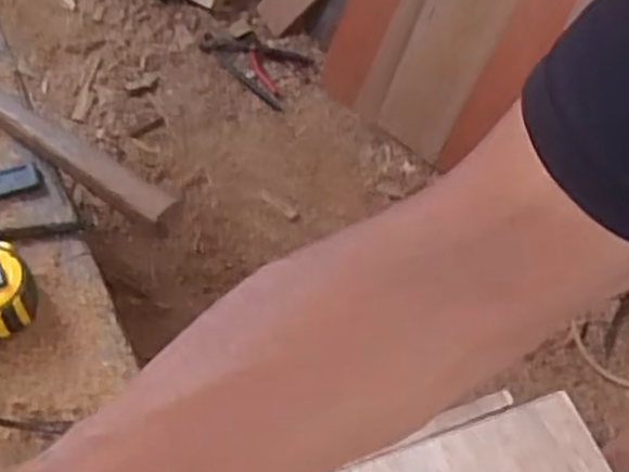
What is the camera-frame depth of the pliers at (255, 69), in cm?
160.5
